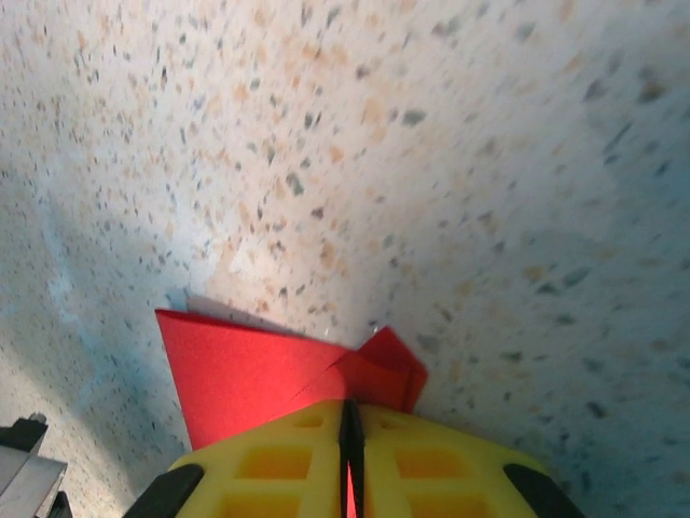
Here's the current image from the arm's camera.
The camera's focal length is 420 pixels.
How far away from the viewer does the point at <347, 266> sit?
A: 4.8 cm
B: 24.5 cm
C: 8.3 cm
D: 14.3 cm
C: 8.3 cm
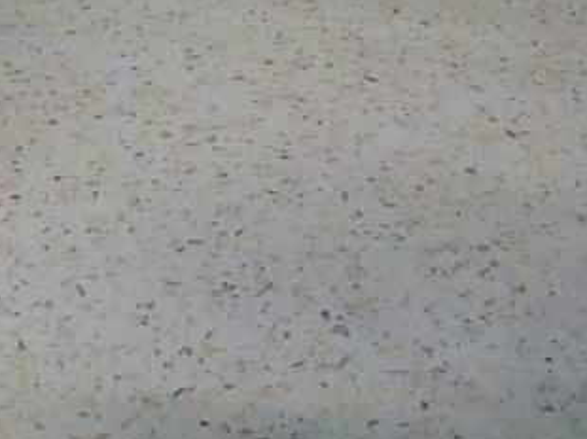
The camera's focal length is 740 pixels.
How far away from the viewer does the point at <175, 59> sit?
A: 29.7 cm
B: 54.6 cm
A: 29.7 cm
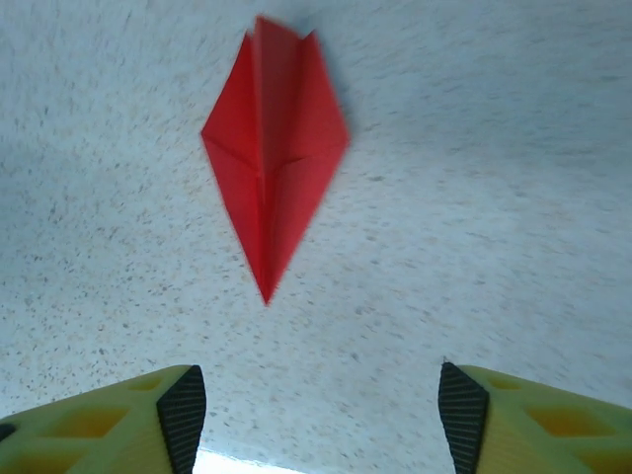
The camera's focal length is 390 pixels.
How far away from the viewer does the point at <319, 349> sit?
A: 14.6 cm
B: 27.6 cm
B: 27.6 cm
